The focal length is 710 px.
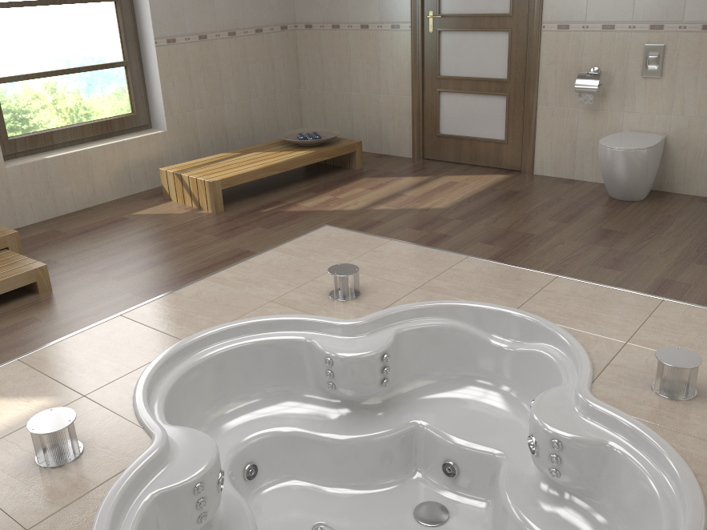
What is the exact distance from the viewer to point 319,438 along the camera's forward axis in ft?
9.95

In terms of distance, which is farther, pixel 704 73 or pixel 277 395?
pixel 704 73

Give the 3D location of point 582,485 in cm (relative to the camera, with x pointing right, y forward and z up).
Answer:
(78, 243, -76)

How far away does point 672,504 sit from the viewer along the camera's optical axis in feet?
6.75

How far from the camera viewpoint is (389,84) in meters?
5.80

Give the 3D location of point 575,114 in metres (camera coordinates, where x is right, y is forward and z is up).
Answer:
(1.54, 4.93, 1.04)

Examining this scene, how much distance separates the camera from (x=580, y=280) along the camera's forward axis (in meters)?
3.44

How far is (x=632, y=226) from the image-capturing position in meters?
4.13

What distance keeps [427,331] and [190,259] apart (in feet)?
4.84

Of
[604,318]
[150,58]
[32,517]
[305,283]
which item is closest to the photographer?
[32,517]

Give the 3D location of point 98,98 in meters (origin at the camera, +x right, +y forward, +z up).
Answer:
(-1.82, 5.06, 1.19)

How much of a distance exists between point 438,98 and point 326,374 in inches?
126

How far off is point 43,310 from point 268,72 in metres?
3.35

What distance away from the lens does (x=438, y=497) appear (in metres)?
2.99

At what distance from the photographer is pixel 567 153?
506 cm

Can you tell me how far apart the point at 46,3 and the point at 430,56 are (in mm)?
2746

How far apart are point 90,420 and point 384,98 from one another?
13.3ft

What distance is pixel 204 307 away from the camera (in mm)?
3341

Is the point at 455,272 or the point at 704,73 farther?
the point at 704,73

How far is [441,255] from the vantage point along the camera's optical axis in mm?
3824

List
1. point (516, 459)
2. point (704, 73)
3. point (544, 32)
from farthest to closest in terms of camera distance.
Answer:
point (544, 32)
point (704, 73)
point (516, 459)

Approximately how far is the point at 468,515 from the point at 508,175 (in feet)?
9.81
